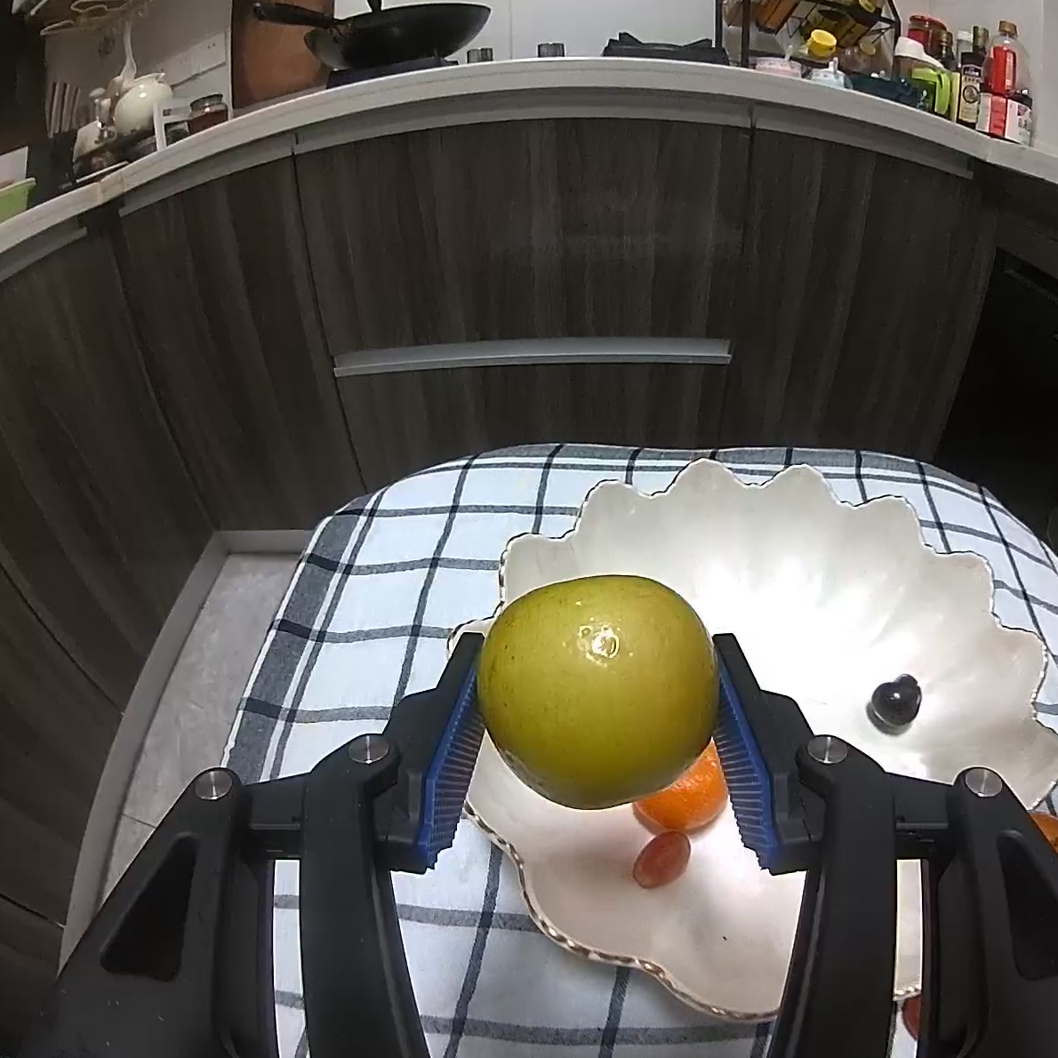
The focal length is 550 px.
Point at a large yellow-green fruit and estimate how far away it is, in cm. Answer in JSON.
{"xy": [595, 670], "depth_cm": 8.5}
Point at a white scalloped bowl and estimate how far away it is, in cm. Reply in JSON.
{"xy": [837, 598], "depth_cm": 29.9}
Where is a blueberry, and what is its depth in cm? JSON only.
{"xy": [892, 707], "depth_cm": 23.5}
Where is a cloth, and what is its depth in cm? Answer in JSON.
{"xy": [403, 566], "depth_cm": 33.6}
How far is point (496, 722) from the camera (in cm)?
8.8
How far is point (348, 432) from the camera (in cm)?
80.6
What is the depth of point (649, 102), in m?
0.522
